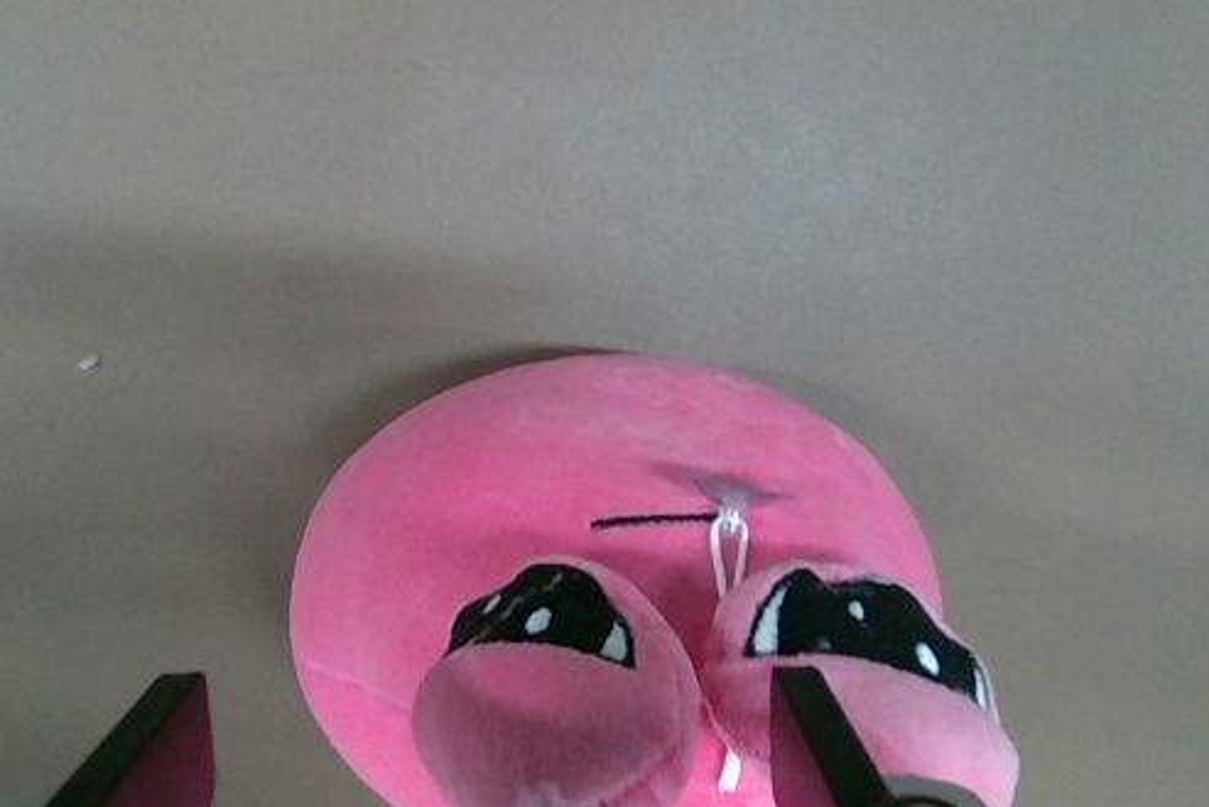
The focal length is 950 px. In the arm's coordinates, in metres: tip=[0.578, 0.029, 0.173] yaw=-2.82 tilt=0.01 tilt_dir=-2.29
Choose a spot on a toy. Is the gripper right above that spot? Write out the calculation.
Toy: pixel (575, 486)
Where the gripper would land: (492, 685)
Gap right in the picture ≈ 0.016 m
Gap up in the picture ≈ 0.018 m
Picture right, in the arm's axes = (cos(yaw), sin(yaw)) = (cos(-2.82), sin(-2.82)) = (-0.949, -0.316)
Picture up, in the arm's axes = (-sin(yaw), cos(yaw)) = (0.316, -0.949)
Move = gap right × picture right + gap up × picture up = 0.016 × (-0.949, -0.316) + 0.018 × (0.316, -0.949) = (-0.009, -0.022) m
Target = tip + move = (0.578, 0.029) + (-0.009, -0.022) = (0.569, 0.007) m
Distance to move = √((-0.009)² + (-0.022)²) = 0.024 m
Lined up (within 0.02 m)? 0.024 ≥ 0.02, so no
